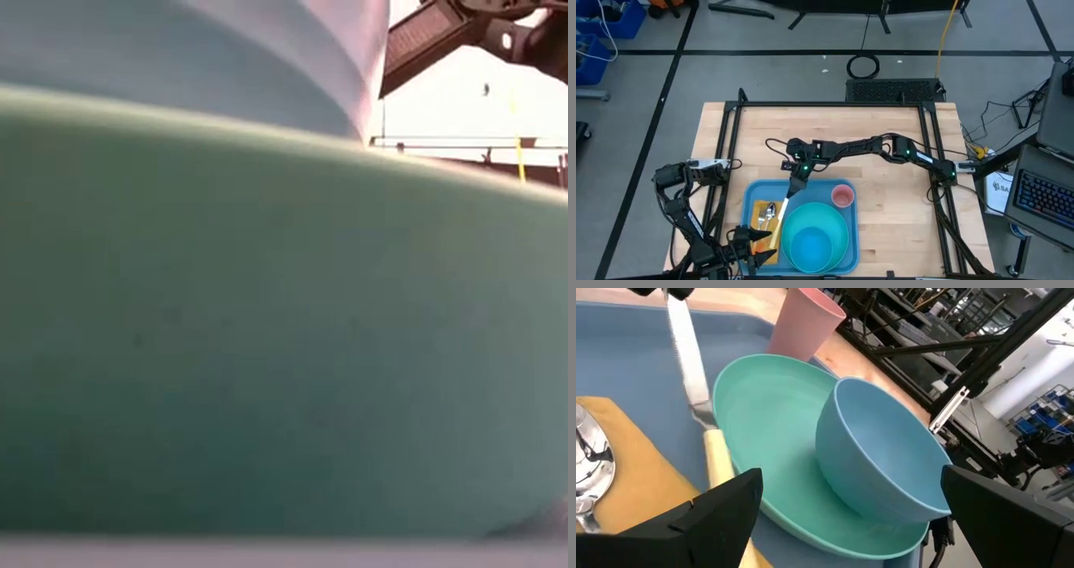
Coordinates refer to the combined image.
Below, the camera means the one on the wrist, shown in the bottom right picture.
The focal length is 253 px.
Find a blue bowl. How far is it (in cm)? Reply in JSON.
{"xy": [879, 456], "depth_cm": 29.4}
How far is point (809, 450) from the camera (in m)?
0.272
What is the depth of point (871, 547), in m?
0.210
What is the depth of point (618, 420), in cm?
16.4
